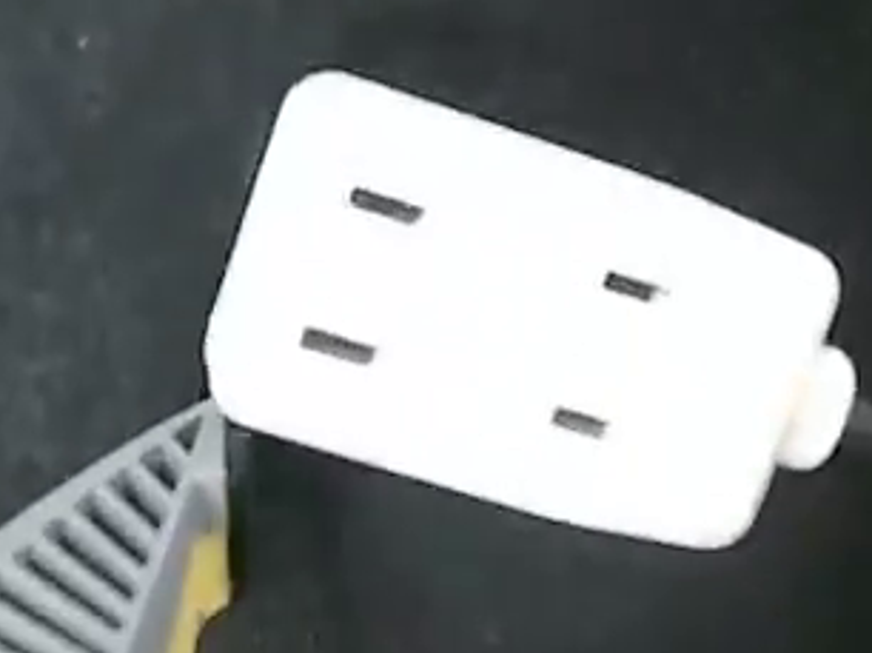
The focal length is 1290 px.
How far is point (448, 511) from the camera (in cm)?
12.9
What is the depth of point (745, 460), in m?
0.11
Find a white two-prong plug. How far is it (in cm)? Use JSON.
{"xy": [465, 306], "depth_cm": 10.5}
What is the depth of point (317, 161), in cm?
10.4
